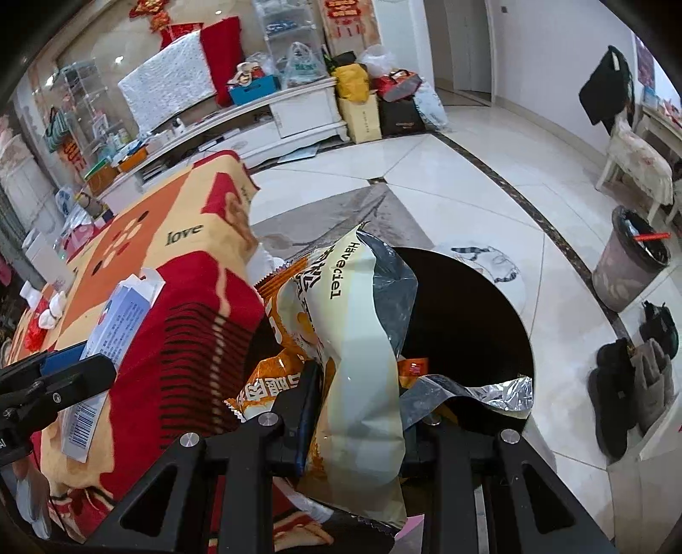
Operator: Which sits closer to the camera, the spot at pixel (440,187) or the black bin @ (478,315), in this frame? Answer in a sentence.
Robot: Comparing the spot at pixel (440,187) and the black bin @ (478,315), the smaller distance from the camera belongs to the black bin @ (478,315).
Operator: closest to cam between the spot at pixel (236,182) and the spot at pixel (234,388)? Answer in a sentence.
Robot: Weighing the spot at pixel (236,182) against the spot at pixel (234,388) for camera distance, the nearer is the spot at pixel (234,388).
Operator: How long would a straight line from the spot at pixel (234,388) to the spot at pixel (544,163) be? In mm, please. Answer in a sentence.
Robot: The spot at pixel (544,163) lies at a distance from the spot at pixel (234,388) of about 1921 millimeters.
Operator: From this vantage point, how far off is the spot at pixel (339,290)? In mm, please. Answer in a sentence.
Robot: Measured from the camera, the spot at pixel (339,290) is 82 millimeters away.
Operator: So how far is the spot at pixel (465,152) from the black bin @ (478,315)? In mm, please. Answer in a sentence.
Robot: The estimated distance from the black bin @ (478,315) to the spot at pixel (465,152) is 1521 millimeters.
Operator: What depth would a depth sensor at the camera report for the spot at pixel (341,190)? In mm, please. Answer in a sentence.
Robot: The range from the camera to the spot at pixel (341,190) is 1173 millimeters.
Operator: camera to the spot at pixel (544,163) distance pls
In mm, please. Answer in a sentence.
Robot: The z-distance from the camera to the spot at pixel (544,163) is 1131 millimeters.
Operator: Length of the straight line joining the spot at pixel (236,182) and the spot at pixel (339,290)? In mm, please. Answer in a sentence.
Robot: The spot at pixel (236,182) and the spot at pixel (339,290) are 447 millimeters apart.
